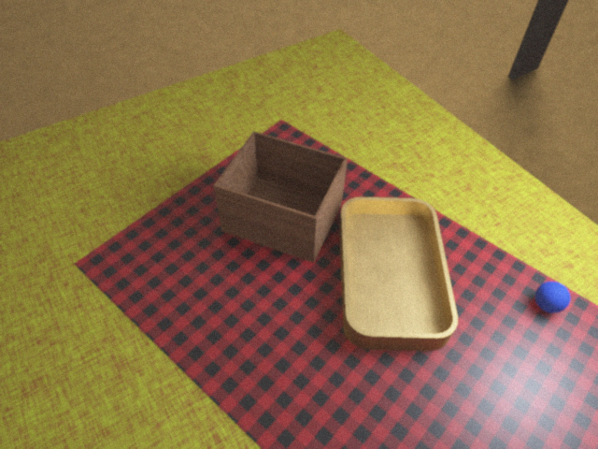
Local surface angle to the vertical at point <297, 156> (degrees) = 0°
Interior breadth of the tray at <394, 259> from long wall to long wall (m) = 0.123 m
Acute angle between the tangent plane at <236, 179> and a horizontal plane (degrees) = 90°
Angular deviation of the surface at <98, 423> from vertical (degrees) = 90°
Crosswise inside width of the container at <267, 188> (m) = 0.111 m
